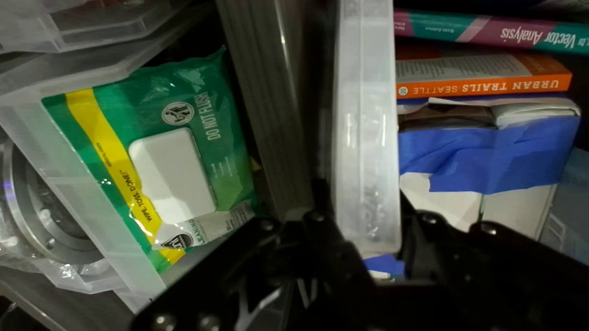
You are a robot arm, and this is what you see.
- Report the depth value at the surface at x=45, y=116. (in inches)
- About 10.1 in from the camera.
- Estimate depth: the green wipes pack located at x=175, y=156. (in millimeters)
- It's 341 mm away.
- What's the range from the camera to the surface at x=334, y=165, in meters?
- Depth: 0.141 m.
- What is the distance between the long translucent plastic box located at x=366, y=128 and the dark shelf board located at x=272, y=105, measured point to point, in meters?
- About 0.047 m, straight-line.
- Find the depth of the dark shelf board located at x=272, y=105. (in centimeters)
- Close to 16.2 cm.
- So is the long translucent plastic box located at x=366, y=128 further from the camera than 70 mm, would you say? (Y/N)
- Y
